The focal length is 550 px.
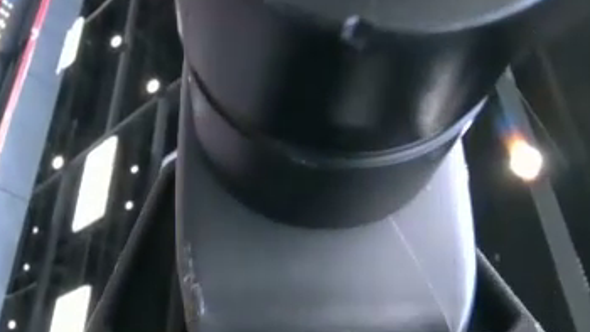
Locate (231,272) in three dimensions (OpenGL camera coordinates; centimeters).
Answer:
(-0.8, -1.3, -6.8)

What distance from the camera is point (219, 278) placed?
0.222 feet

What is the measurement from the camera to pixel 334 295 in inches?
2.71

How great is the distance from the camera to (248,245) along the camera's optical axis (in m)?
0.07

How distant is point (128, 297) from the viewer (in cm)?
8.5

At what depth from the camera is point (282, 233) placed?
7.0 cm

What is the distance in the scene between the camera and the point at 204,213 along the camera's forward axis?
0.07 meters

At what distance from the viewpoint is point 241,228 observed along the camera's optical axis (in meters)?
0.07

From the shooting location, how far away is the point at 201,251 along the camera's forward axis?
6.8 cm

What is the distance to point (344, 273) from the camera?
2.75 inches
